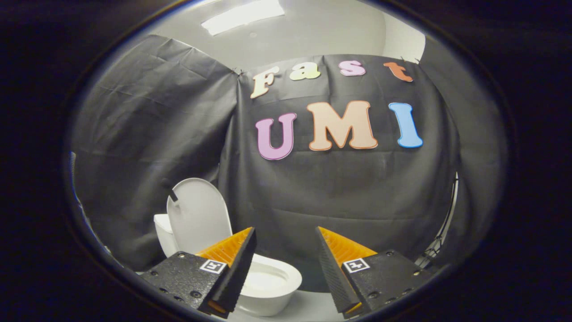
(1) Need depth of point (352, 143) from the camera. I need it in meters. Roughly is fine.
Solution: 0.65 m
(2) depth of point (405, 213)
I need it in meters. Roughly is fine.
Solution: 0.46 m
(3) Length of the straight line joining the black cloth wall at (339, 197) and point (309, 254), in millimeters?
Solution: 378 mm
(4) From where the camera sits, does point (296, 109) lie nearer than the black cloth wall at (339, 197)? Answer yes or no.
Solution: No
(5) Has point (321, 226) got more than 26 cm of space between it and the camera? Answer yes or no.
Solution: Yes
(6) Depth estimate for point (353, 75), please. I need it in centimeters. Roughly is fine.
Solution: 71 cm
